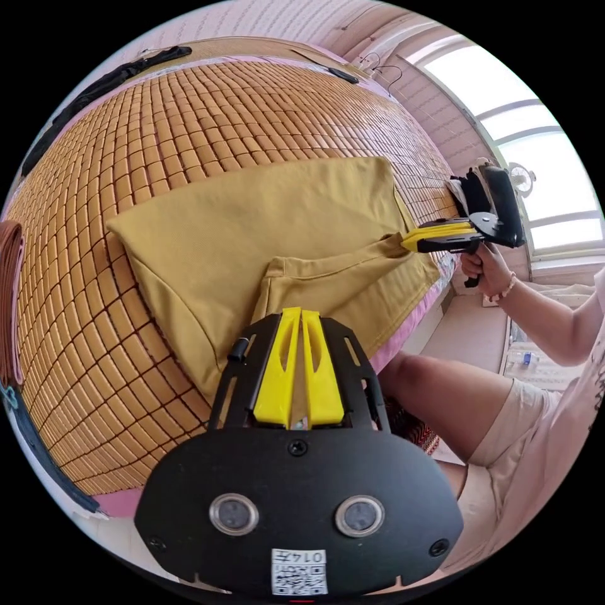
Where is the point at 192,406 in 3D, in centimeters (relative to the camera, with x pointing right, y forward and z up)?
(-13.7, 17.3, -12.0)

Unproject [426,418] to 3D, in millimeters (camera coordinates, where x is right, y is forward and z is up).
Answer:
(326, 351, -293)

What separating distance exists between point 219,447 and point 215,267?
194 millimetres

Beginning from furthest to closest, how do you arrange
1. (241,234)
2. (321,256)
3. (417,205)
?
(417,205), (321,256), (241,234)

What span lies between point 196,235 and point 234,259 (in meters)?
0.059

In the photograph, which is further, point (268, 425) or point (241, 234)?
point (241, 234)

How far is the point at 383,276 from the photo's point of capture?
0.311 meters

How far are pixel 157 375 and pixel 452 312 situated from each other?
88.14 inches

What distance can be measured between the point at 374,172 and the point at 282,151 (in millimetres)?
214

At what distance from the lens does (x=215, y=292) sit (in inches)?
7.62

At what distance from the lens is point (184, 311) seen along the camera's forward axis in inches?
6.97

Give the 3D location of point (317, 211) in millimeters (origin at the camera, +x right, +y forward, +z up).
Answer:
(21, 258, 154)

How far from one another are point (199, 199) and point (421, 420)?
0.741m

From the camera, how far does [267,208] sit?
22.4cm

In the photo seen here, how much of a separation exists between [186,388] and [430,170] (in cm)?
105.2

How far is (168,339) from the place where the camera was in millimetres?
167

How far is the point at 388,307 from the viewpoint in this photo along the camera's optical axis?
1.025ft

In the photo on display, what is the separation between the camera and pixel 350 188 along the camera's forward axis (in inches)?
11.53

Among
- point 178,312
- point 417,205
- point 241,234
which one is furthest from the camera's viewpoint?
point 417,205

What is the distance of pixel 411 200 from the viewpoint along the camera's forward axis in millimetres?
387

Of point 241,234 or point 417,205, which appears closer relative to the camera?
point 241,234

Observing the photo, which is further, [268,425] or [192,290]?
[192,290]

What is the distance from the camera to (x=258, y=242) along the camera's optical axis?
0.217m
